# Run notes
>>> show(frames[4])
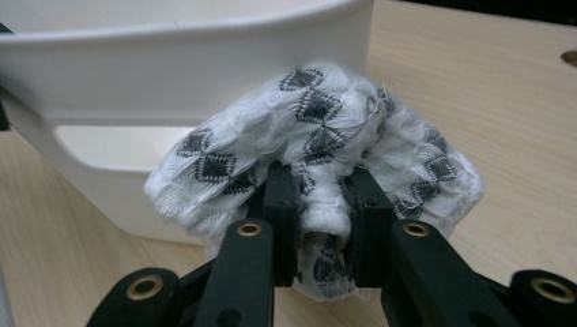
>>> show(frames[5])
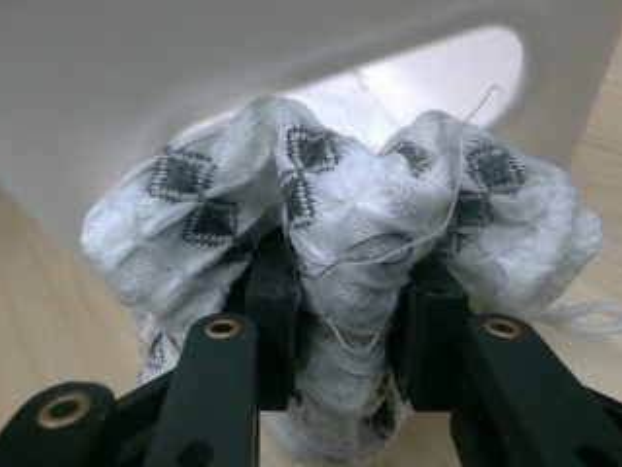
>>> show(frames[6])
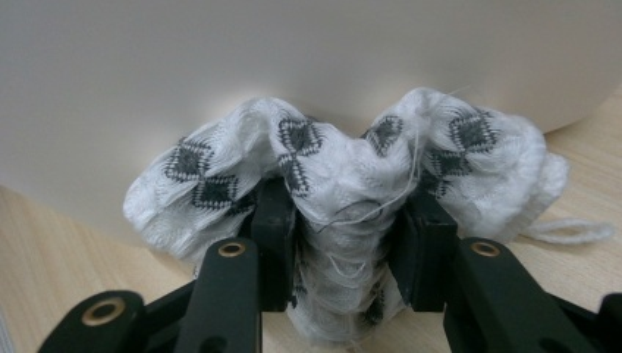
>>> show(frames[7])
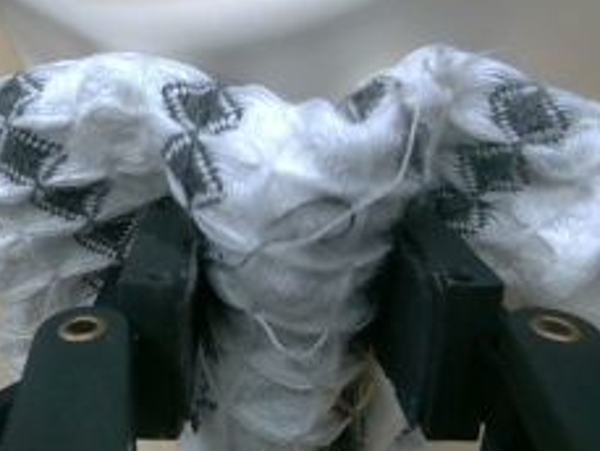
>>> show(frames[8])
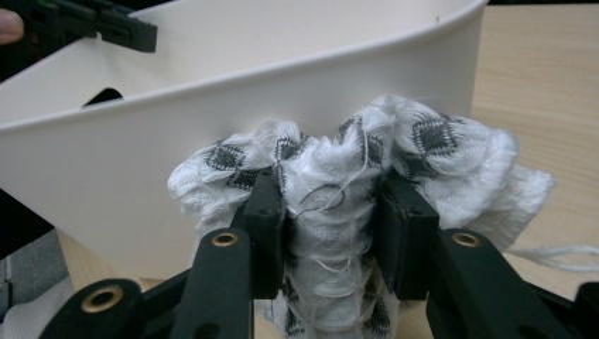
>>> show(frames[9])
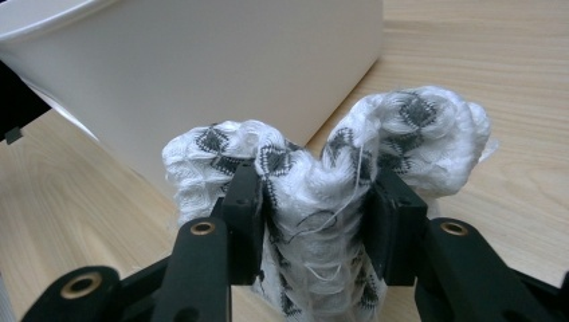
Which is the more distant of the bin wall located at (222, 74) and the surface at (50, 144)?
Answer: The surface at (50, 144).
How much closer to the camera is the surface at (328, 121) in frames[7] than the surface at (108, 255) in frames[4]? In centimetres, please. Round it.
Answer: 13 centimetres.
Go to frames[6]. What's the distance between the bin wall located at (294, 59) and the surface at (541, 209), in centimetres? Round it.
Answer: About 8 centimetres.
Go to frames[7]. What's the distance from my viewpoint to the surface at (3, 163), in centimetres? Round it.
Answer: About 8 centimetres.
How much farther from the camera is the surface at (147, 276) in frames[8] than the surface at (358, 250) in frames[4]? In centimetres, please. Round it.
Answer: 15 centimetres.
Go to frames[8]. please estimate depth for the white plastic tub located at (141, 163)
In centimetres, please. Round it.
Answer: About 13 centimetres.
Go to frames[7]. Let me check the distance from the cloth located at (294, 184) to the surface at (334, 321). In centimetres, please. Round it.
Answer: About 2 centimetres.
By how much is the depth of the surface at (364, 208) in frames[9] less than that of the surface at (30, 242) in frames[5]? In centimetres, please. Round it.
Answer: 17 centimetres.
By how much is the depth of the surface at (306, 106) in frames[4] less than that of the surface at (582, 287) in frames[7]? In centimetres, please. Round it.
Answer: 2 centimetres.
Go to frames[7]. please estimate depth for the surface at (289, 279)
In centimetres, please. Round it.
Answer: About 8 centimetres.
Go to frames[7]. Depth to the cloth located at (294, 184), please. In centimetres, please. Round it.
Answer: About 7 centimetres.
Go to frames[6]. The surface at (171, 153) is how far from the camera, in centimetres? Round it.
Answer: About 8 centimetres.
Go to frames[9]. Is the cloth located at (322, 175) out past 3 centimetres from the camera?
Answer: Yes.
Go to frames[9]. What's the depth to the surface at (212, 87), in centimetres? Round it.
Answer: About 15 centimetres.
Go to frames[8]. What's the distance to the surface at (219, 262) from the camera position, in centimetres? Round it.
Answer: About 6 centimetres.
